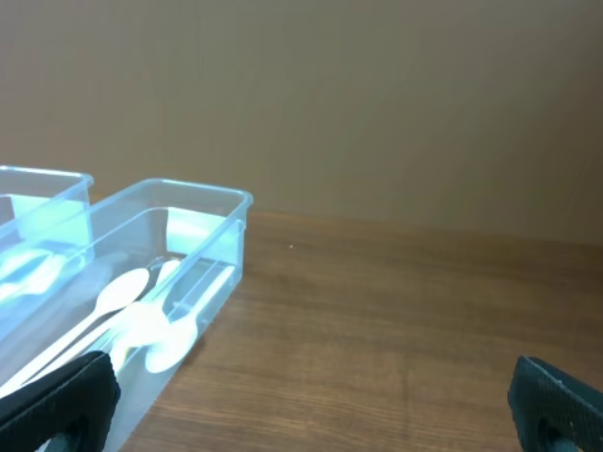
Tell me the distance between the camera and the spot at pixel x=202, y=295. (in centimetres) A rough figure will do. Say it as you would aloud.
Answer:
Thirty-nine centimetres
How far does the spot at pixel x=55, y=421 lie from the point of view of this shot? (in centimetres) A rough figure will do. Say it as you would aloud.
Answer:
Seven centimetres
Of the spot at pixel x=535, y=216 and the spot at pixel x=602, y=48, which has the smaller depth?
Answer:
The spot at pixel x=602, y=48
